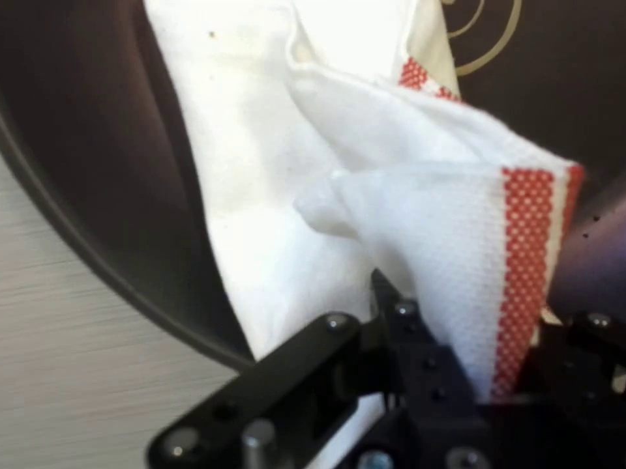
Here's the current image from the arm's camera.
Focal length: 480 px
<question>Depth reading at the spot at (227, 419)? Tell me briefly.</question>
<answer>I'd say 89 mm.</answer>
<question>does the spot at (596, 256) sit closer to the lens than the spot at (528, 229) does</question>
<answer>No</answer>
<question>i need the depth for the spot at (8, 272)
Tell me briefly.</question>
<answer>About 242 mm.</answer>
